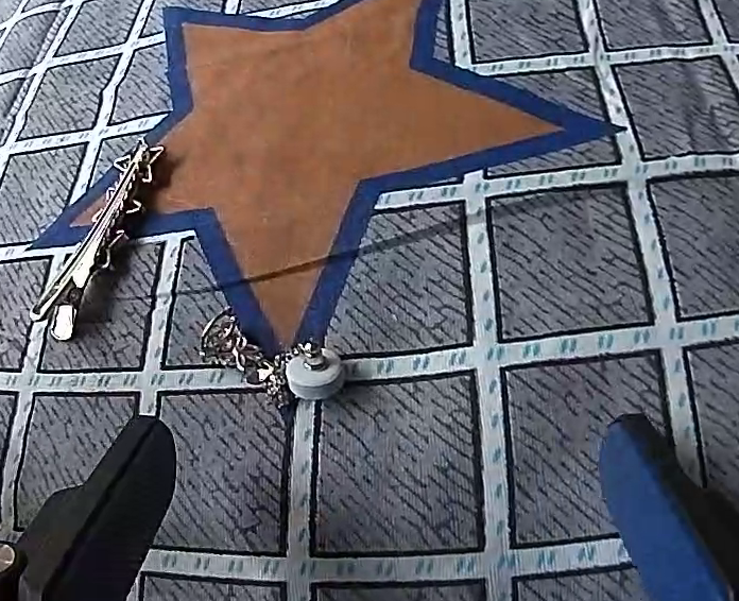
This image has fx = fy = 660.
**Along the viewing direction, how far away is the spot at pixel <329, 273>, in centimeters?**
Roughly 15.3 cm.

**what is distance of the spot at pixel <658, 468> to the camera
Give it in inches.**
Depth: 3.7 in.

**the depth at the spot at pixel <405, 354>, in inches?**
Maybe 5.5 in.

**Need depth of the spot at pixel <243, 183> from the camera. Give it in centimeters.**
17.1 cm or so.

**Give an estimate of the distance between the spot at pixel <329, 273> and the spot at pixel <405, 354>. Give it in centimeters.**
Just about 2.8 cm.

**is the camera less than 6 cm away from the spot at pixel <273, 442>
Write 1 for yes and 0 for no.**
0

